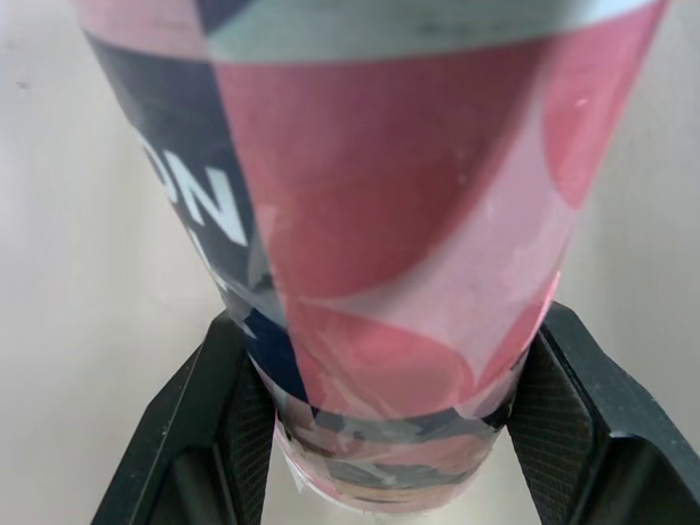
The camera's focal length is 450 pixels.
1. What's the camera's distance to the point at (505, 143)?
49 millimetres
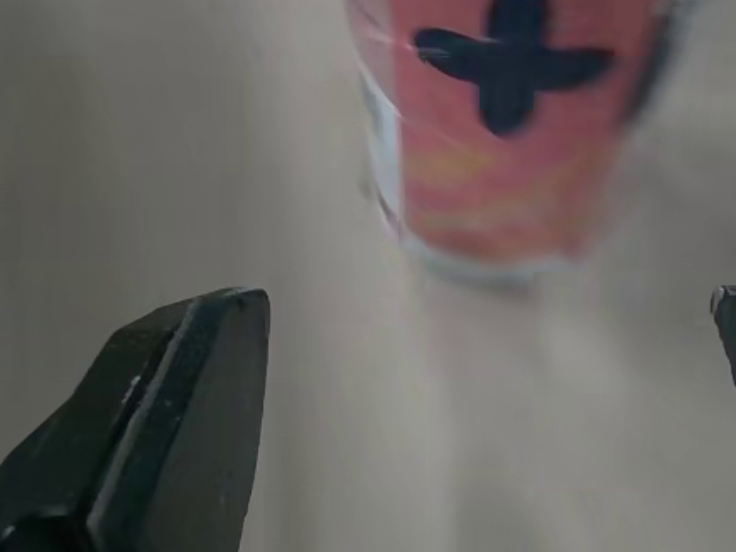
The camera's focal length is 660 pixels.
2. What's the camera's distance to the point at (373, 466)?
134 millimetres
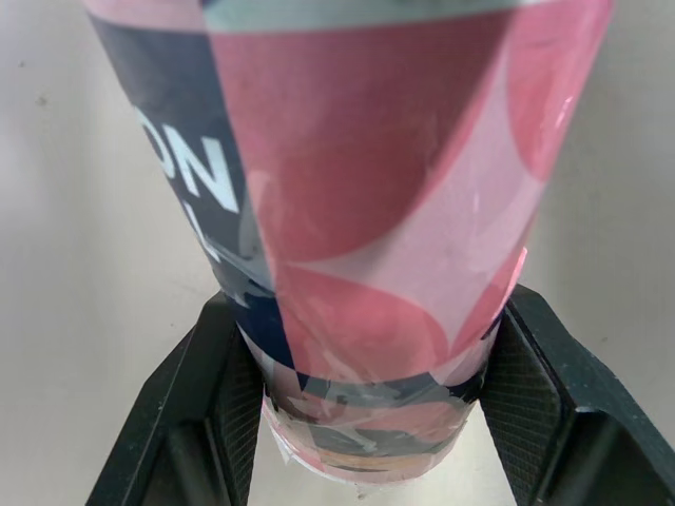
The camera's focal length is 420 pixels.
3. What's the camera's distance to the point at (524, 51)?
48 millimetres
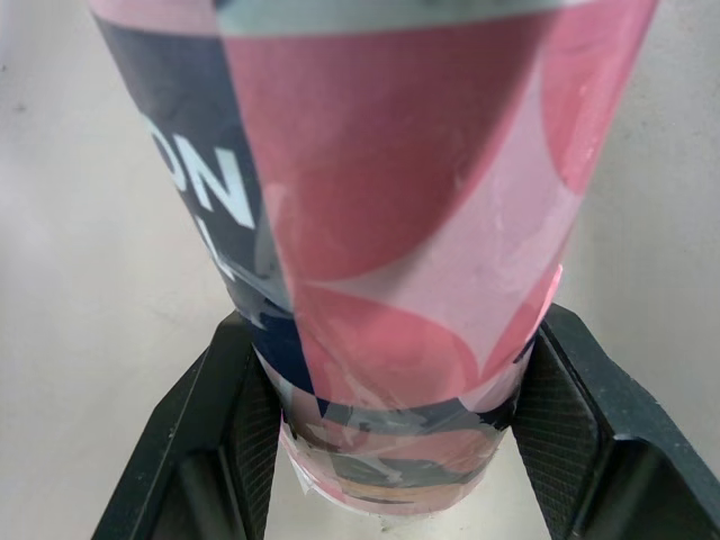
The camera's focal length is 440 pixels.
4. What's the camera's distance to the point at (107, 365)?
126 millimetres
